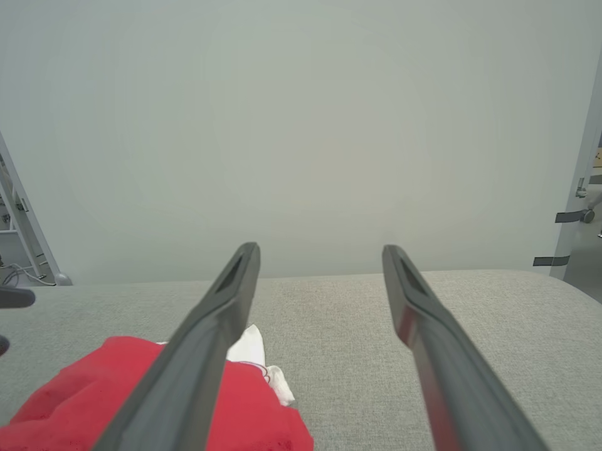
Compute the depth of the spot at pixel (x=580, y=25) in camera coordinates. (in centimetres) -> I'd estimate 42.6cm.
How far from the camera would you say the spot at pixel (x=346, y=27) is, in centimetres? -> The camera is 48.5cm from the spot at pixel (x=346, y=27).
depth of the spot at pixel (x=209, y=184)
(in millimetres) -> 640mm.
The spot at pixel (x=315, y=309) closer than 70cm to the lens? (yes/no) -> yes
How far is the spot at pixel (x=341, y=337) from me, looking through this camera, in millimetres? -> 328mm, roughly.
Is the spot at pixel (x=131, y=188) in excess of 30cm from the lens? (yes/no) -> yes
